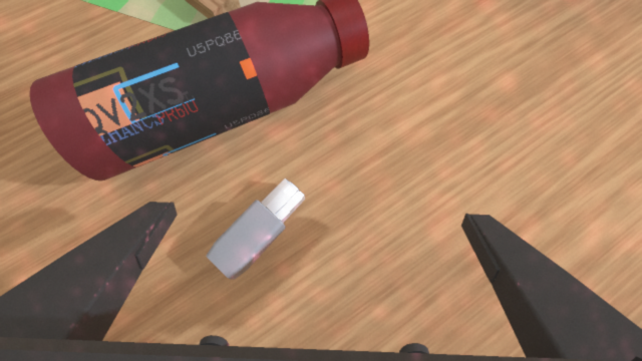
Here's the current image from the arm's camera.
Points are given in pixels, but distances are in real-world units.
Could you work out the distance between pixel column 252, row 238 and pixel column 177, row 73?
~6.8 cm
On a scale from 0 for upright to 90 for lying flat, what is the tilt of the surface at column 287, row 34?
~61 deg
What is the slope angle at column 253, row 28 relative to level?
~6 deg
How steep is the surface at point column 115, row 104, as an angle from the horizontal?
~29 deg
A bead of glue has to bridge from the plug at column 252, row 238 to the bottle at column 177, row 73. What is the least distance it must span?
~2.9 cm
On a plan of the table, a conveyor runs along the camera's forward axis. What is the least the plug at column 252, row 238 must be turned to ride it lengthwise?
~41 deg
